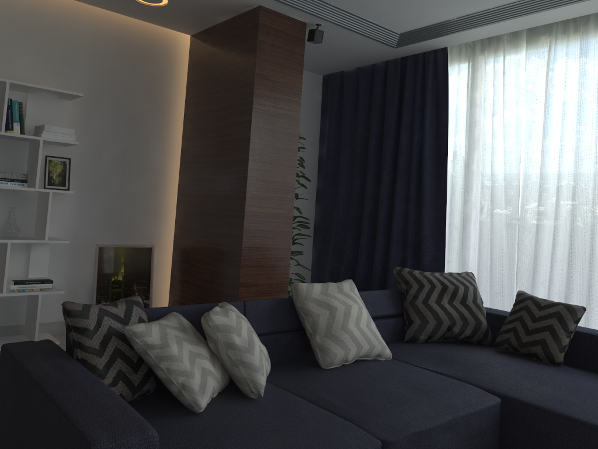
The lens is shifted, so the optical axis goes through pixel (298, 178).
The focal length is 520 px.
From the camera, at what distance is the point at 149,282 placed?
4405 mm

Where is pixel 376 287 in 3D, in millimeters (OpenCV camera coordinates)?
(719, 1008, 4755)

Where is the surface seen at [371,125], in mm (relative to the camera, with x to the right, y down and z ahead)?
(700, -504, 4969)

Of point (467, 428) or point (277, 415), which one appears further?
point (467, 428)

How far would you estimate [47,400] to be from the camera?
4.81ft

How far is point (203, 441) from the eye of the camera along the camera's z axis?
1.62m

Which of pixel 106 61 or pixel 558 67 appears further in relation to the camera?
pixel 106 61

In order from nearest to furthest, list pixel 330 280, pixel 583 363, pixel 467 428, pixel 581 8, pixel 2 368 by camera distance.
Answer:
pixel 2 368 < pixel 467 428 < pixel 583 363 < pixel 581 8 < pixel 330 280

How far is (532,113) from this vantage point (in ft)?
12.8

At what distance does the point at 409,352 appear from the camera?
9.58 ft

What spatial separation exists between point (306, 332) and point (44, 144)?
257cm

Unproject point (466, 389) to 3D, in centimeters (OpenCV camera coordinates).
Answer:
(78, 97, 238)

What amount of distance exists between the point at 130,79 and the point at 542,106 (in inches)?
130

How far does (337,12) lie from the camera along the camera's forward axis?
3821 mm

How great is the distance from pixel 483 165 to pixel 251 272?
2029mm

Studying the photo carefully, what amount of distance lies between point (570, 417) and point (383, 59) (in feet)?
11.5

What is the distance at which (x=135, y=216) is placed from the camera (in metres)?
4.36

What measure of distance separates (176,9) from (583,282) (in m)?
3.55

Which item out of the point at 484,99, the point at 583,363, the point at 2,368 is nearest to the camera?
the point at 2,368

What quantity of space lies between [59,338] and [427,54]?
3804 mm

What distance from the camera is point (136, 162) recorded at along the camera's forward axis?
14.3 feet

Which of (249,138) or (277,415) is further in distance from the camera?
(249,138)

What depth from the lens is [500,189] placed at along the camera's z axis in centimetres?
406
